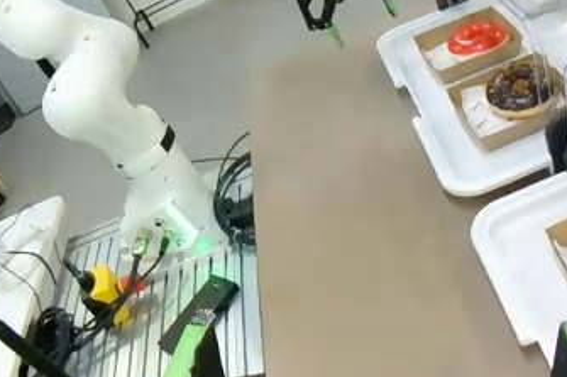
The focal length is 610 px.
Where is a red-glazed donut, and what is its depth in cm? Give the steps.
Location: (476, 38)
Endpoints: (449, 44), (506, 30)
Apparent size = sqrt((506 - 449)^2 + (44 - 30)^2) = 59 px
True size: about 9.1 cm
Distance from the camera = focal length * true size / apparent size = 610 * 9.1 / 59 = 94.1 cm
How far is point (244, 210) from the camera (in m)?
1.050
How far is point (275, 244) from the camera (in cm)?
78.2
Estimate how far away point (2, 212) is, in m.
3.125
